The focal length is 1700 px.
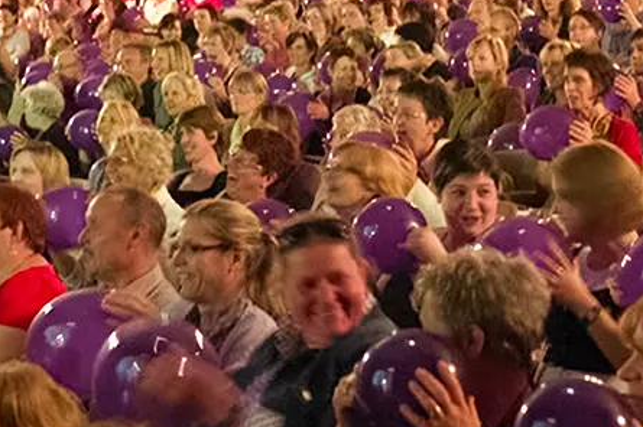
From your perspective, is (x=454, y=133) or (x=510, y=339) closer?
(x=510, y=339)

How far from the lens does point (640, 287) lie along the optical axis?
333cm

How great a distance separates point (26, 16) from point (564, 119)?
6.79 m

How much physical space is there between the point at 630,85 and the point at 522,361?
3.05 m

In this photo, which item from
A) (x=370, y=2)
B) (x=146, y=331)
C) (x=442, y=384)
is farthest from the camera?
(x=370, y=2)

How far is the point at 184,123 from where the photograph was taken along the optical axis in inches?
237

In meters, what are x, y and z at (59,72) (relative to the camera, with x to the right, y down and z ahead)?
(-1.39, -0.75, 9.11)

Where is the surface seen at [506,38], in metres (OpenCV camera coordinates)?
(0.82, -0.78, 7.49)

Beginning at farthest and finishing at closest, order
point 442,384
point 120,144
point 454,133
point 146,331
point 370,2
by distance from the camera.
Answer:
point 370,2 → point 454,133 → point 120,144 → point 146,331 → point 442,384

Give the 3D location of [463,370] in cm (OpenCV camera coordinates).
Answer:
(22, 25, 269)

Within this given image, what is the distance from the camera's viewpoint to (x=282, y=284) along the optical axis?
10.7ft

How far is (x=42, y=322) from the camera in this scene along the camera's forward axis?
346 centimetres

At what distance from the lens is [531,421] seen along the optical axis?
212cm

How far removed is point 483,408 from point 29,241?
1.80m

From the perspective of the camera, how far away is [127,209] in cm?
402

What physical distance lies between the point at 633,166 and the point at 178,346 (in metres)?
1.24

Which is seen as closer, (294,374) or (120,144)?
(294,374)

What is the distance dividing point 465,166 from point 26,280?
114 centimetres

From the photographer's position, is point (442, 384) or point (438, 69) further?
point (438, 69)

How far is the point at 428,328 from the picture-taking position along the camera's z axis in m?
2.76

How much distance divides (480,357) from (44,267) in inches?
68.8

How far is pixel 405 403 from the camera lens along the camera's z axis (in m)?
2.54

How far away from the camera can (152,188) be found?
5177mm
